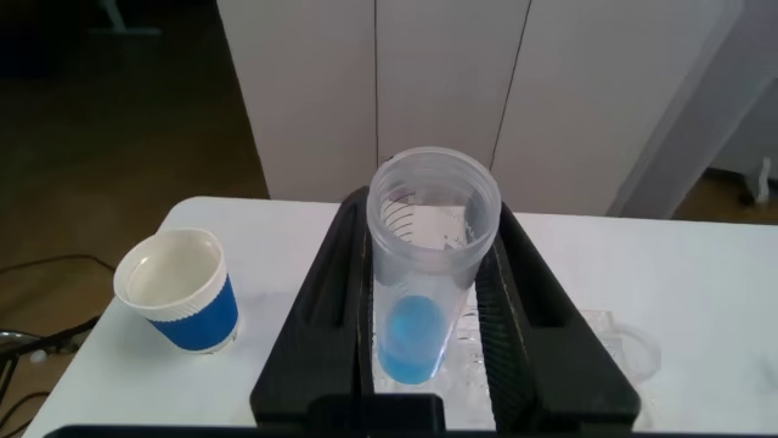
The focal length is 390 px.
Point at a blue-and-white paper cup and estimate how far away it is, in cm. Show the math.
Position in the image: (172, 279)
Edges: (159, 232), (188, 350)
Apparent span = √((188 − 159)² + (350 − 232)²) = 122 px
Actual span ≈ 10.1 cm
Distance = focal length × actual span ÷ apparent span = 390 × 10.1 ÷ 122 = 32.3 cm
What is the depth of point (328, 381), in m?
0.067
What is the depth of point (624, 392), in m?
0.065
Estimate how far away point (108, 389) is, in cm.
32.0
